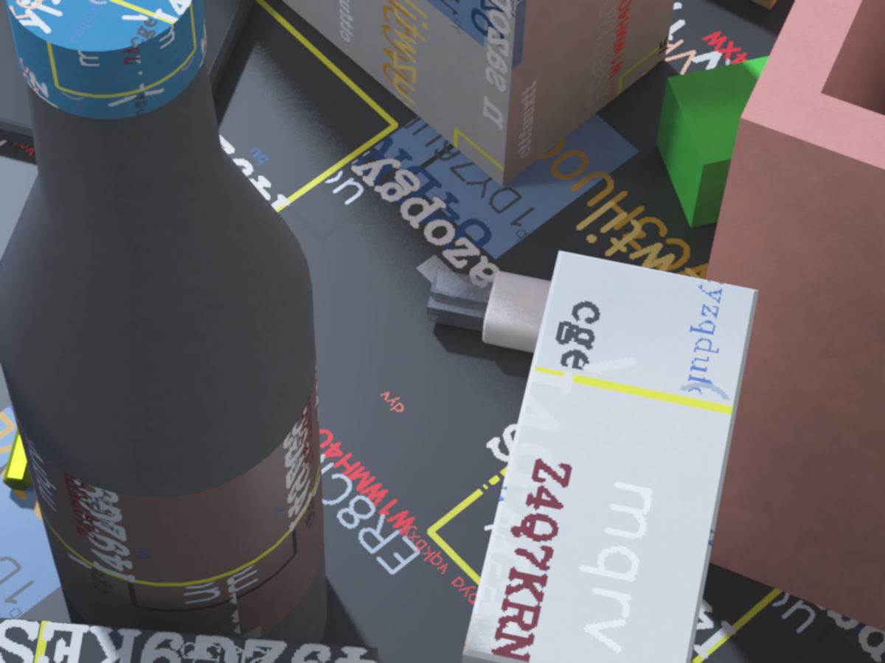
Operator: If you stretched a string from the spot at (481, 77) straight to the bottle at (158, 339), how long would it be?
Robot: ~20.3cm
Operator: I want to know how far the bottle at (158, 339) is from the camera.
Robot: ~41.0cm
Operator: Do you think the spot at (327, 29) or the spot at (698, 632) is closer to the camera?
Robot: The spot at (698, 632)
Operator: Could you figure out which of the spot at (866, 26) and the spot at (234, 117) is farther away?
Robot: The spot at (234, 117)
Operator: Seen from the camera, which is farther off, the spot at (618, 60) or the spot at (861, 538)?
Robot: The spot at (618, 60)
